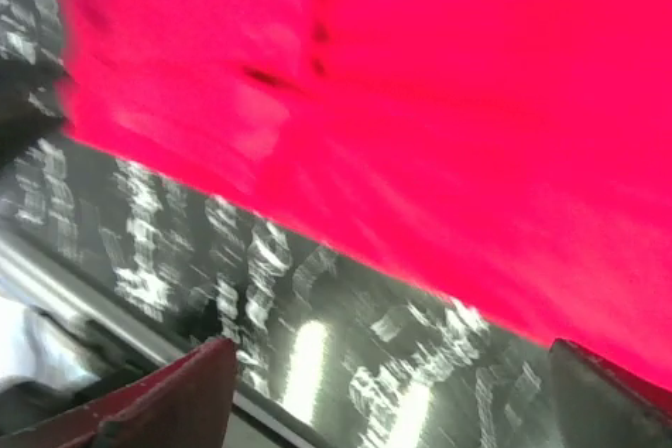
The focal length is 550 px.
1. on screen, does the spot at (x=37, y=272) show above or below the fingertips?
Above.
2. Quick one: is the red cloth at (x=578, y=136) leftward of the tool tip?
No.
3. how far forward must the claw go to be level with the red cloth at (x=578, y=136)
144 mm.
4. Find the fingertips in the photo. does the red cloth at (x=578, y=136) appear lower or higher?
Higher.
